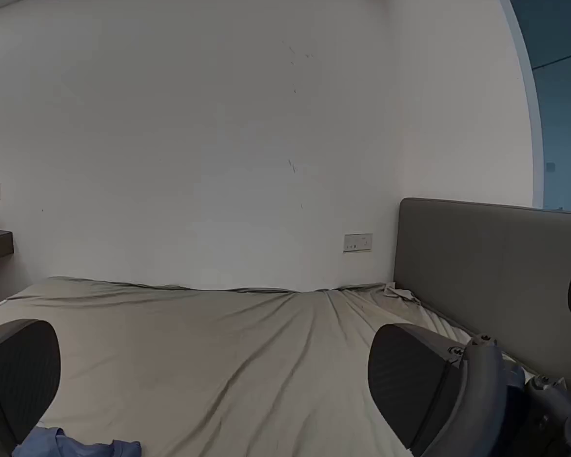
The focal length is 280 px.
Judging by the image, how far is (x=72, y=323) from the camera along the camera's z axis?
2.675ft

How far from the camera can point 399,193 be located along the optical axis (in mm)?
1546

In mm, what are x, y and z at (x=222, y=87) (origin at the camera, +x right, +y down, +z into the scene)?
(-295, -708, 1236)

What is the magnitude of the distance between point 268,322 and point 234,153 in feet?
2.630

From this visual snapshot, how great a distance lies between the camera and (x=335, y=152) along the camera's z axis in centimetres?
142.3

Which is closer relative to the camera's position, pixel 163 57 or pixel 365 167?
pixel 163 57

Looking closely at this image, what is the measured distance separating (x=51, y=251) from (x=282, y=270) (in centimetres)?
130.2

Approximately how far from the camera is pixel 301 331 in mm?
1056

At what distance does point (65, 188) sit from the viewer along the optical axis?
3.697 ft

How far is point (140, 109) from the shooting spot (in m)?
1.158

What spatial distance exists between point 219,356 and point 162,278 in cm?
67.1

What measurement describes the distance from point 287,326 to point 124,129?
120.8 centimetres

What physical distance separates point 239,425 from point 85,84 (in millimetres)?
1637

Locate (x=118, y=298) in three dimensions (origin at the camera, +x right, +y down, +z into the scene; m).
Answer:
(-0.764, 0.356, 1.120)

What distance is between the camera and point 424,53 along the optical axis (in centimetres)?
118.5

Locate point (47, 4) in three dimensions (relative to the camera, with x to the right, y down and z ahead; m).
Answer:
(-1.412, -1.405, 0.853)

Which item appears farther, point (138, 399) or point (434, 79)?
point (434, 79)

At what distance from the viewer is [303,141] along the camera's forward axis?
4.510 feet

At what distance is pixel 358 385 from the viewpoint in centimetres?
74.3

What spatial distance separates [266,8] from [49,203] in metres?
1.656
